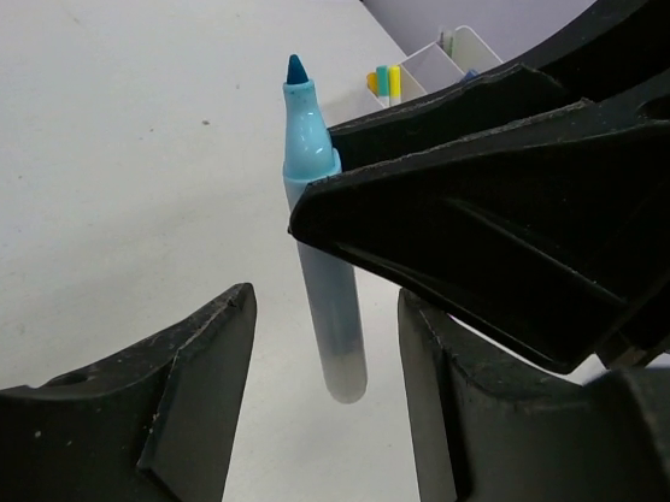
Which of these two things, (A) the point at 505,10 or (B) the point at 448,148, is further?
(A) the point at 505,10

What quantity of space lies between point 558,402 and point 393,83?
49.1 cm

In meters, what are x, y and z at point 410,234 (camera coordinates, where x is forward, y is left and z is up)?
(0.109, -0.017, 0.004)

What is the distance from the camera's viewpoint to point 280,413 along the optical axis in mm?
361

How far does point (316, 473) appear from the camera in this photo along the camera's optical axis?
0.351 meters

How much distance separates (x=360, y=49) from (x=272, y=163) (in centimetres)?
29.1

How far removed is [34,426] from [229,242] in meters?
0.374

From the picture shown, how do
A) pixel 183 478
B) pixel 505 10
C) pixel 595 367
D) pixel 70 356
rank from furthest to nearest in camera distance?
pixel 505 10 > pixel 595 367 > pixel 70 356 > pixel 183 478

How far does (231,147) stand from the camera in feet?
1.548

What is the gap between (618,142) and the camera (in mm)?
90

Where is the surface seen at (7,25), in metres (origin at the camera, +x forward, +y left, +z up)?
(0.425, 0.297, 0.204)

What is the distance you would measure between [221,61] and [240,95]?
0.167 ft

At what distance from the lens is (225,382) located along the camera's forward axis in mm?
113

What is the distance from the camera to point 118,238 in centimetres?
37.2

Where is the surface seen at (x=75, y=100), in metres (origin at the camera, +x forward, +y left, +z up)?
(0.417, 0.230, 0.134)

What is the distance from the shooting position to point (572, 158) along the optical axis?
0.095 metres

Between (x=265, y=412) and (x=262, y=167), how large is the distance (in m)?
0.238

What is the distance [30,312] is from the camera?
1.048 ft

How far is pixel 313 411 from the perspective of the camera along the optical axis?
0.374 m

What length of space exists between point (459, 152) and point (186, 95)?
44.0 centimetres

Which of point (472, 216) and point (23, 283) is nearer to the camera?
point (472, 216)

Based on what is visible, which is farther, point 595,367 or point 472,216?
point 595,367

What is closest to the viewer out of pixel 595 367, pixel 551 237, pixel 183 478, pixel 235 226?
pixel 183 478
